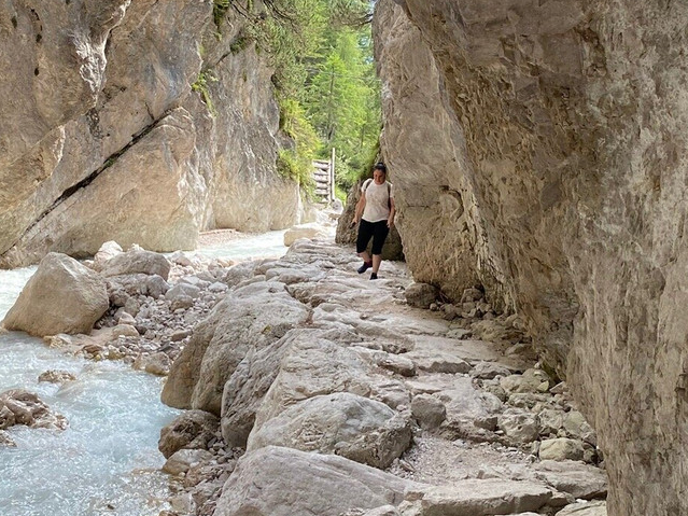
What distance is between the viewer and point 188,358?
695 centimetres

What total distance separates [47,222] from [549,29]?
13.6 meters

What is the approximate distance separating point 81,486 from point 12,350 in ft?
12.1

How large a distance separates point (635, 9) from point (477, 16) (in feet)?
2.92

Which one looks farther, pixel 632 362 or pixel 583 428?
pixel 583 428

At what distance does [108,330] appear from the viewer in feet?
31.2

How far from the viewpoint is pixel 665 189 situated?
8.51 ft

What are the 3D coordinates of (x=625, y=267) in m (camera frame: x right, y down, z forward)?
(0.95, 0.03, 2.88)

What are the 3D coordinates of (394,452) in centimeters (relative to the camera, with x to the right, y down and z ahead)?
(25, 98, 433)

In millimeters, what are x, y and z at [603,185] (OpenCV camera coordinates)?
(924, -260, 3023)

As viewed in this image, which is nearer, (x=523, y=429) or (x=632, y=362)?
(x=632, y=362)

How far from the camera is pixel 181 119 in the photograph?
1785 centimetres

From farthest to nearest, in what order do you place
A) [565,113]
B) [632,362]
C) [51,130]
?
[51,130], [565,113], [632,362]

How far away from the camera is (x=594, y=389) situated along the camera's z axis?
3548 millimetres

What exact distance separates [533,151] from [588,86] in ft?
2.44

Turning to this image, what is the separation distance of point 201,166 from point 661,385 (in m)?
18.0

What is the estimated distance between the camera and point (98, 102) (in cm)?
1621

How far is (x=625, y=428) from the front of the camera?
8.92ft

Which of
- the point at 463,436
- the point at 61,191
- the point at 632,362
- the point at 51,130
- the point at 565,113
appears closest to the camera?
the point at 632,362

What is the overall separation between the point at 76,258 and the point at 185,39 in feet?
17.6

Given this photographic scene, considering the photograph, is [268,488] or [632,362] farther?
[268,488]

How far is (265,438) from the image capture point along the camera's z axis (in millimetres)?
4544

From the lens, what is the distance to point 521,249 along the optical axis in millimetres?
4828
